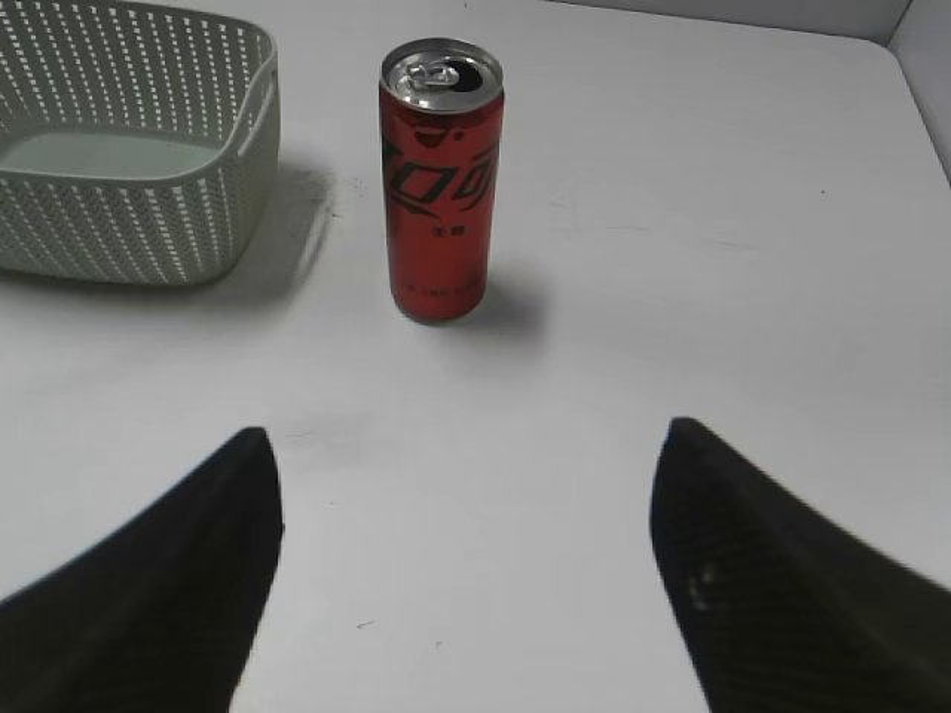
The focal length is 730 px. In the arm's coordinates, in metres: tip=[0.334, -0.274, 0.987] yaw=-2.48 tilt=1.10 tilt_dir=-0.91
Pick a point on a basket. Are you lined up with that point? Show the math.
Basket: at (140, 110)
Spot straight below the gripper: below the picture
Offset right in the picture ≈ -0.201 m
Offset up in the picture ≈ 0.349 m
Picture right, in the arm's axes = (cos(yaw), sin(yaw)) = (cos(-2.48), sin(-2.48)) = (-0.789, -0.614)
Picture up, in the arm's axes = (-sin(yaw), cos(yaw)) = (0.614, -0.789)
Move = offset right · picture right + offset up · picture up = -0.201 · (-0.789, -0.614) + 0.349 · (0.614, -0.789) = (0.373, -0.152) m
New position = tip + move = (0.334, -0.274) + (0.373, -0.152) = (0.707, -0.426) m
Distance to move = √(0.373² + (-0.152)²) = 0.403 m
Lined up (within 0.02 m)? 0.403 ≥ 0.02, so no
